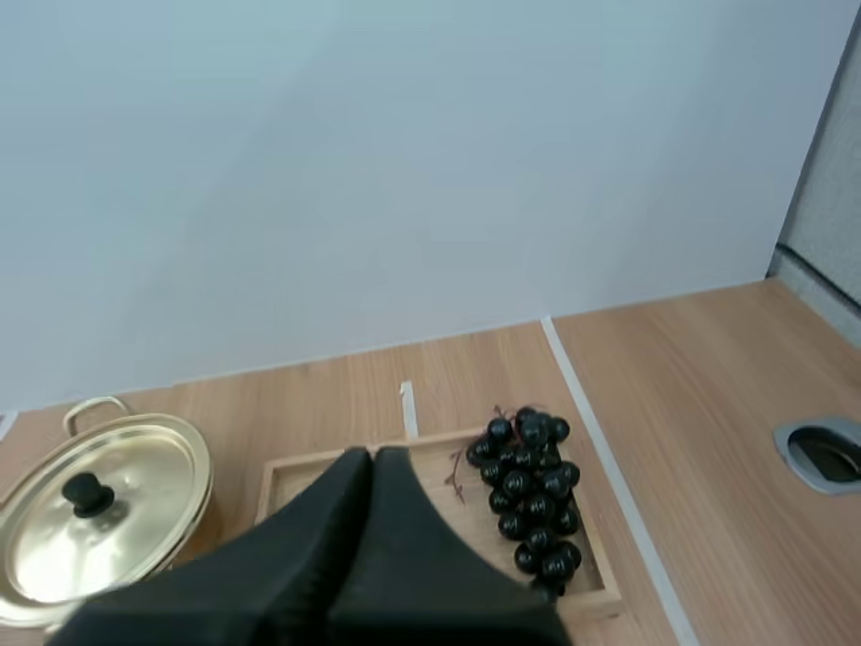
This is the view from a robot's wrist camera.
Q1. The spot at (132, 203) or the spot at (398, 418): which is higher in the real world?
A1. The spot at (132, 203) is higher.

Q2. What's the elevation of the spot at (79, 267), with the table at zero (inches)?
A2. It's 6.6 in up.

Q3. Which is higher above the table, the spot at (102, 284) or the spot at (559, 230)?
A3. It's the spot at (102, 284).

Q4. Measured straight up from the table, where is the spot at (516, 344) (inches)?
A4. Its height is 0.0 in.

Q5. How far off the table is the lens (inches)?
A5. The camera is at 15.5 in.

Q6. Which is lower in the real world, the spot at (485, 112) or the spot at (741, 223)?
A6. It's the spot at (741, 223).

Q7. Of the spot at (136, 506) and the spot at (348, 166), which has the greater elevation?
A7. It's the spot at (348, 166).

